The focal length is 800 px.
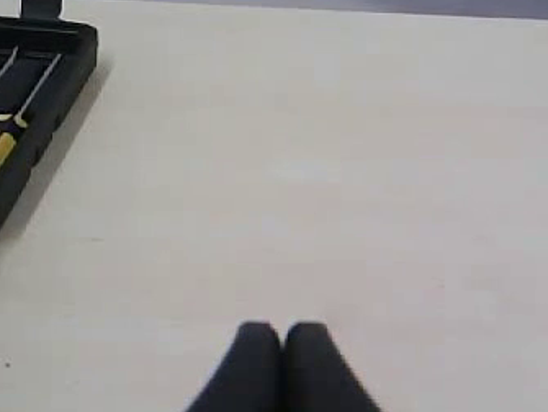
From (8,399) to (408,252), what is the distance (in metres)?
0.20

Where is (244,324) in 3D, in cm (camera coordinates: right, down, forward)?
(-1.3, 5.2, 35.8)

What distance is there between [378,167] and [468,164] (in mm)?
53

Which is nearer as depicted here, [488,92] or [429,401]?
[429,401]

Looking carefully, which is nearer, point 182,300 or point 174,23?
point 182,300

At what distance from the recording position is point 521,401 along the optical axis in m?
0.33

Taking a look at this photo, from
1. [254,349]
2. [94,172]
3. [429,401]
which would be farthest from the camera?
[94,172]

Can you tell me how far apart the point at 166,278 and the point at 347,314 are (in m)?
0.09

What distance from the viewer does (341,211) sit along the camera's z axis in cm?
43.1

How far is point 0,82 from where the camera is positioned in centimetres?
47.3

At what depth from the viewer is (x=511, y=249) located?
41.2cm

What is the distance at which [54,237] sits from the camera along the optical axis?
15.88 inches

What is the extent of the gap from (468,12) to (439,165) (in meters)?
0.45

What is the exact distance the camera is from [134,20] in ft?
2.03

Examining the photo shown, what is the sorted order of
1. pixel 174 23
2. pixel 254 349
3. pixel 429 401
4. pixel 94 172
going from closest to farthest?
pixel 254 349 < pixel 429 401 < pixel 94 172 < pixel 174 23

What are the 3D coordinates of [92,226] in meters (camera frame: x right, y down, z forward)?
(-0.093, 0.010, 0.412)

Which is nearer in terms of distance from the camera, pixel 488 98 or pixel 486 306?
pixel 486 306

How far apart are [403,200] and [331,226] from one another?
0.05 m

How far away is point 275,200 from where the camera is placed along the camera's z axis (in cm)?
43.7

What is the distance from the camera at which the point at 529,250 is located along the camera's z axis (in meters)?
0.41

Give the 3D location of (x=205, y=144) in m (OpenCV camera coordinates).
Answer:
(-0.041, -0.037, 0.479)

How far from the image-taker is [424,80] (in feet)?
1.82

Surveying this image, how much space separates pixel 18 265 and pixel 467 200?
0.24 m
